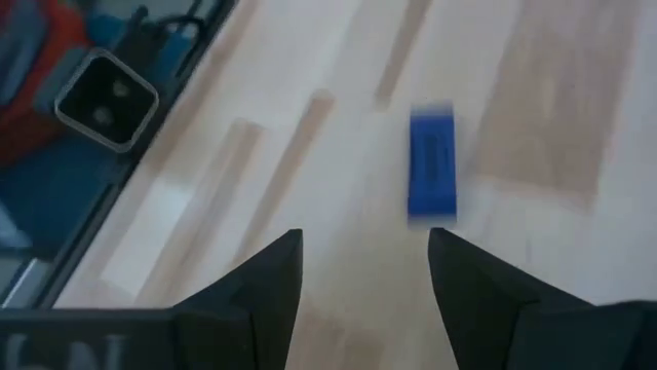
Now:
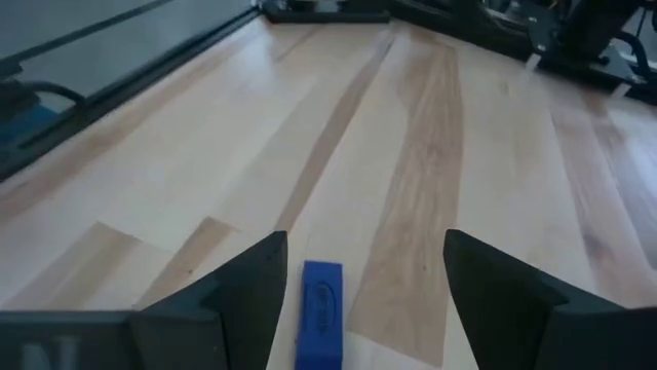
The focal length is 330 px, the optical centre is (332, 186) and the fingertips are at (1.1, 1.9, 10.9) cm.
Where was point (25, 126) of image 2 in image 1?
[172, 56]
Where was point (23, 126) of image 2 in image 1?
[170, 57]
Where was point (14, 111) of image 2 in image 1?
[157, 47]
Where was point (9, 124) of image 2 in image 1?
[158, 60]
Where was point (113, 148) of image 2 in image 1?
[230, 58]
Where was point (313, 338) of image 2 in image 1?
[423, 183]
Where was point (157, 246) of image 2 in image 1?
[277, 127]
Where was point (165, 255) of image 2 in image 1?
[285, 133]
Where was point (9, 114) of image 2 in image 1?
[154, 51]
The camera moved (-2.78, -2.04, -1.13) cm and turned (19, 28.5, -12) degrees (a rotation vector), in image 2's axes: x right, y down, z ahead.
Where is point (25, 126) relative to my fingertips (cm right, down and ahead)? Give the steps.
Match in image 1: (172, 56)
Lens distortion: small
With the camera's turn undone = (172, 56) rotated by (-19, -28.5, 12) degrees = (-45, 82)
Shift in x = -45 - 25 = -70 px
Pixels from centre = -45 - 332 = -377 px
Depth = (focal length * move right - pixels from centre * move ahead) / shift = (330 * (-2.78) - (-377) * (-1.13)) / (-70) = (-917.4 - 426.01) / (-70) = -1343.41 / (-70) = 19.2 cm
Right of the camera ≈ -18.1 cm
Down from the camera ≈ -3.5 cm
From the fingertips = (right, down, depth) - fingertips = (-18.1, -3.5, 19.2) - (1.1, 1.9, 10.9) = (-19.2, -5.4, 8.3) cm
Between the fingers? no
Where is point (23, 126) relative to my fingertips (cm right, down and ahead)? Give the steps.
Match in image 1: (170, 57)
Lens distortion: small
With the camera's turn undone = (170, 57) rotated by (-19, -28.5, 12) degrees = (-50, 82)
Shift in x = -50 - 23 = -73 px
Pixels from centre = -50 - 332 = -382 px
Depth = (focal length * move right - pixels from centre * move ahead) / shift = (330 * (-2.78) - (-382) * (-1.13)) / (-73) = (-917.4 - 431.66) / (-73) = -1349.06 / (-73) = 18.5 cm
Right of the camera ≈ -17.6 cm
Down from the camera ≈ -3.4 cm
From the fingertips = (right, down, depth) - fingertips = (-17.6, -3.4, 18.5) - (1.1, 1.9, 10.9) = (-18.7, -5.3, 7.6) cm
Between the fingers? no
